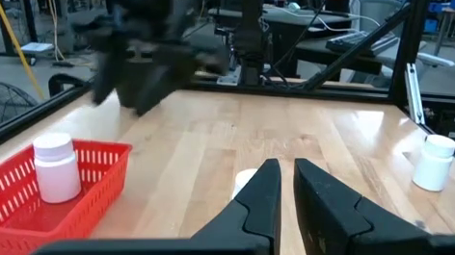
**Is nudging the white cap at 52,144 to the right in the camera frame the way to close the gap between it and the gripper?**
yes

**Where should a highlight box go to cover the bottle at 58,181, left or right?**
left

